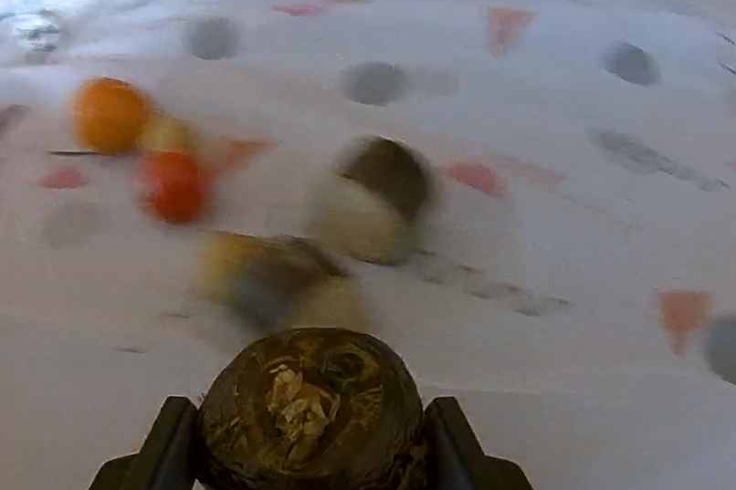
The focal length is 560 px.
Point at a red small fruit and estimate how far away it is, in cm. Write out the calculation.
Pixel: (172, 180)
Endpoints: (172, 151), (172, 223)
Span in the image = 223 − 151 = 72 px
Physical span ≈ 2.7 cm
Distance = focal length × physical span / span in the image = 560 × 2.7 / 72 = 21.0 cm
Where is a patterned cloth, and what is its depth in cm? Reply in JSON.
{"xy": [730, 275], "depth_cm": 16.5}
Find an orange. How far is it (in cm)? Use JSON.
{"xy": [110, 109], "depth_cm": 23.4}
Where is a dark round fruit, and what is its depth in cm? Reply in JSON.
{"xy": [309, 443], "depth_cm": 9.9}
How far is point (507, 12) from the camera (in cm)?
25.8
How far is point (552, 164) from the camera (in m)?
0.21
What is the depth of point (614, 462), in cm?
13.1
